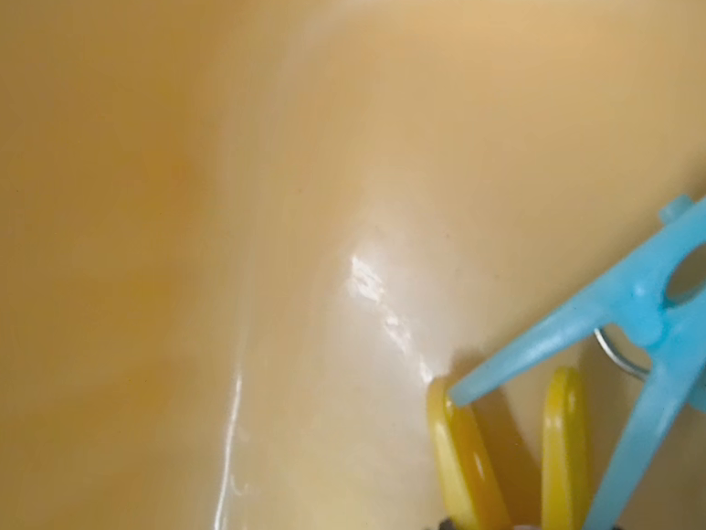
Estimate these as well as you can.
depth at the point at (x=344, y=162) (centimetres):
10.3
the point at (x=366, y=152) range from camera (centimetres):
10.1
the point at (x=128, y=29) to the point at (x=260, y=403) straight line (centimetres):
5.9
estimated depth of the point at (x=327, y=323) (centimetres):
10.9
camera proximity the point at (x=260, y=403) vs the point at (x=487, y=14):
point at (x=487, y=14)
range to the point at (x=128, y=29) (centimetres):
8.8
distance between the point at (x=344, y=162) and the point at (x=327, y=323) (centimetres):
2.5
